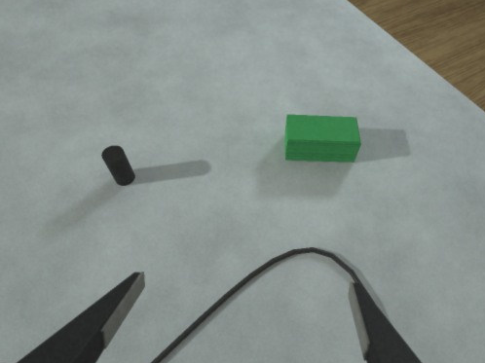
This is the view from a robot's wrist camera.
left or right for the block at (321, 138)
right
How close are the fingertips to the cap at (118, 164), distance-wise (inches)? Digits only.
6.9
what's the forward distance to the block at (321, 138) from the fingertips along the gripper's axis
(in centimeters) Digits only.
17.2
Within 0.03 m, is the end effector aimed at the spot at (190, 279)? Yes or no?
no
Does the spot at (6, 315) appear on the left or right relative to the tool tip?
left
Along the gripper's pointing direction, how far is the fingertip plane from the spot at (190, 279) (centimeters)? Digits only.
10.3
